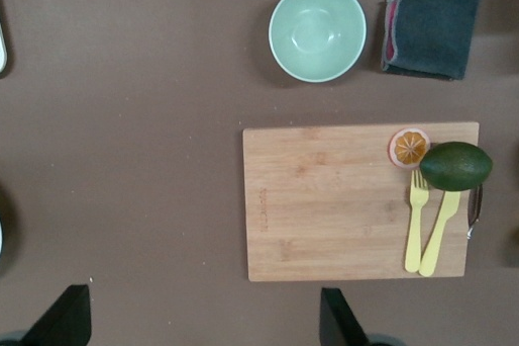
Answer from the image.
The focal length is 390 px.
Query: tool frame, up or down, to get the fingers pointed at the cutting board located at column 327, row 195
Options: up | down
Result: down
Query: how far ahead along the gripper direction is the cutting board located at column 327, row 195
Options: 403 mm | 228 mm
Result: 403 mm
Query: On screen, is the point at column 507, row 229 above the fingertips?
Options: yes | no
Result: yes
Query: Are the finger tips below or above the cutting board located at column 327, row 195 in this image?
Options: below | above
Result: below
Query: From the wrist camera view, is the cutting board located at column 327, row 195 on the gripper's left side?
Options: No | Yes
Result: No
